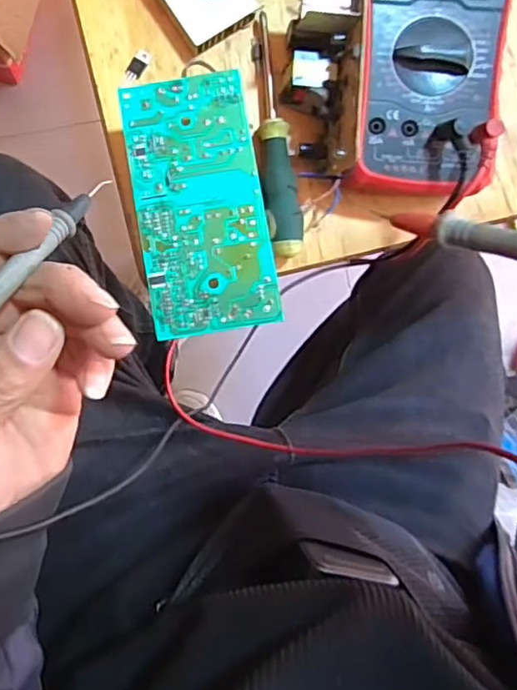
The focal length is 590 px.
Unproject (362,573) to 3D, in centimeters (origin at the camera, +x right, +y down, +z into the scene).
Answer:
(5.5, 12.8, 38.9)

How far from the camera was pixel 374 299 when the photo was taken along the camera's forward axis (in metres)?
0.65

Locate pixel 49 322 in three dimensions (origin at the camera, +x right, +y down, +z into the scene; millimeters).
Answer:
(-80, -9, 216)

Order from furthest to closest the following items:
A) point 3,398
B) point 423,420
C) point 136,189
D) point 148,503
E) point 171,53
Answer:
point 423,420, point 148,503, point 171,53, point 136,189, point 3,398

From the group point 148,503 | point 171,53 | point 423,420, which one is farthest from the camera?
point 423,420

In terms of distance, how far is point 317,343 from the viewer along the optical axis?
2.374 ft

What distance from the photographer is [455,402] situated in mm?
602

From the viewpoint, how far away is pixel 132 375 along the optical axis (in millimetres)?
479

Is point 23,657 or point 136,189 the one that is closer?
point 23,657

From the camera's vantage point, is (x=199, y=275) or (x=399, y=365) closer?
(x=199, y=275)

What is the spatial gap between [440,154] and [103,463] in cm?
31.1

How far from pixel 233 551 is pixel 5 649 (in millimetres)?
205

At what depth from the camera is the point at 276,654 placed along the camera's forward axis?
309mm

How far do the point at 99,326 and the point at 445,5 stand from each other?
0.903 ft

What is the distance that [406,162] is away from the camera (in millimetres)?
352

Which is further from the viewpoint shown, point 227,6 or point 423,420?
point 423,420

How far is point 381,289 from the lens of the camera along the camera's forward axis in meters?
0.66

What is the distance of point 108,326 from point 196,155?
14.3cm

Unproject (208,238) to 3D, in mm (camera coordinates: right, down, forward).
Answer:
(-29, -61, 331)

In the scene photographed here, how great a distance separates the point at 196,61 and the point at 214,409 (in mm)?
612

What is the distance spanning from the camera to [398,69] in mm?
342

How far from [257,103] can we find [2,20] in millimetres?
528

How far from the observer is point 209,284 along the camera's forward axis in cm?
33.4
